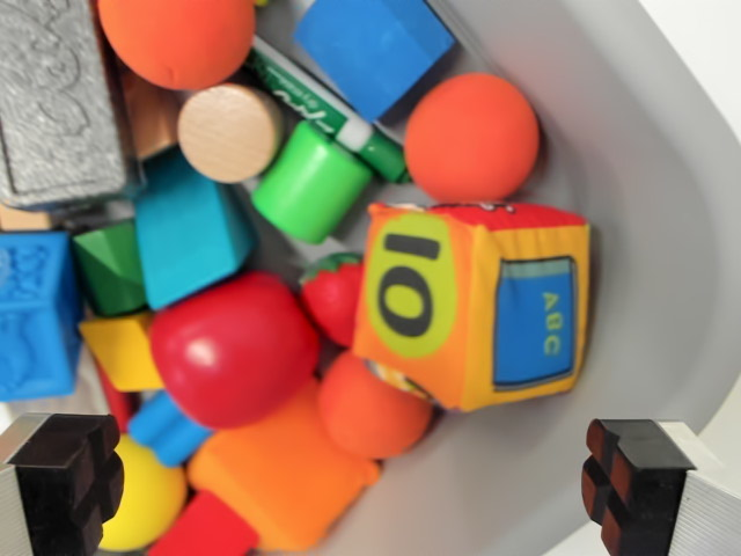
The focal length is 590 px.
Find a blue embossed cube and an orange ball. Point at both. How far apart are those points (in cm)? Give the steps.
Blue embossed cube: pixel (39, 295), depth ≈ 25.0 cm
Orange ball: pixel (471, 132), depth ≈ 24.8 cm
Difference in the image plane ≈ 19.5 cm
Depth difference = 25.0 − 24.8 = 0.2 cm
Straight-line distance = √(difference in the image plane² + depth difference²) = √(19.5² + 0.2²) = 19.5 cm
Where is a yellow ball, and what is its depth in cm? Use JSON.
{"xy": [155, 489], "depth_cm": 31.7}
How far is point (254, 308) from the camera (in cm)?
27.0
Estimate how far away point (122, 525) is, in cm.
31.0
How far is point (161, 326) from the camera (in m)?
0.269
